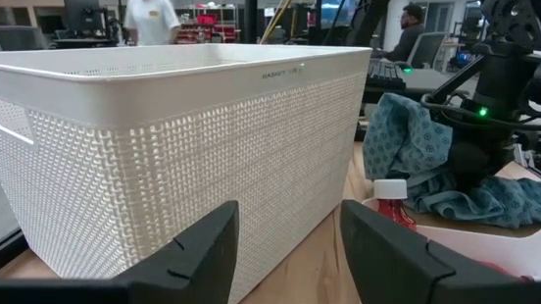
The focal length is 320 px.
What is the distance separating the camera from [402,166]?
40.3 cm

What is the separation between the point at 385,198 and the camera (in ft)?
0.983

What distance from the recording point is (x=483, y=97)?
392mm

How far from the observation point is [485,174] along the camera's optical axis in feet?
1.335

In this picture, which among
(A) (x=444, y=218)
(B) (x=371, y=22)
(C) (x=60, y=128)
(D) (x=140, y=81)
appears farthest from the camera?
(B) (x=371, y=22)

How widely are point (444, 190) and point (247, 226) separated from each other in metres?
0.278

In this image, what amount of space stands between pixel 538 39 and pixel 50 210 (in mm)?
478

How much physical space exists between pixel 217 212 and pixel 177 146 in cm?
9.5

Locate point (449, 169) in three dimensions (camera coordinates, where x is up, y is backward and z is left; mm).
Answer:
(-21, -397, -222)

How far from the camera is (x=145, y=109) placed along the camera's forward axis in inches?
6.13

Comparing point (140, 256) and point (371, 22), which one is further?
point (371, 22)

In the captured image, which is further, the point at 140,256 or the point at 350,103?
the point at 350,103

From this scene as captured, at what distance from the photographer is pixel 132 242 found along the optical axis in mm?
176

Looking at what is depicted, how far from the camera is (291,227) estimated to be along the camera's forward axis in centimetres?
34.0

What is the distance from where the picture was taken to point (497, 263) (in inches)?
12.37

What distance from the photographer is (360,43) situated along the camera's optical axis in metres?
0.619

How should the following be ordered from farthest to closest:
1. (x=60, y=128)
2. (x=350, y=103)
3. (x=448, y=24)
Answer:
1. (x=448, y=24)
2. (x=350, y=103)
3. (x=60, y=128)

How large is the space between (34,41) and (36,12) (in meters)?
2.293

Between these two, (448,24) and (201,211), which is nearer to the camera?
(201,211)

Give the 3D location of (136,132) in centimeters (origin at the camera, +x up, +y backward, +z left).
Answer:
(1.0, -15.7, 6.7)

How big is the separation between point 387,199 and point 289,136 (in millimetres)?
116

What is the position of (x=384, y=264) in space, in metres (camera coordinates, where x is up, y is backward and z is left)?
(-0.027, -0.075, -0.027)

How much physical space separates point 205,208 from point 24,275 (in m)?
0.265
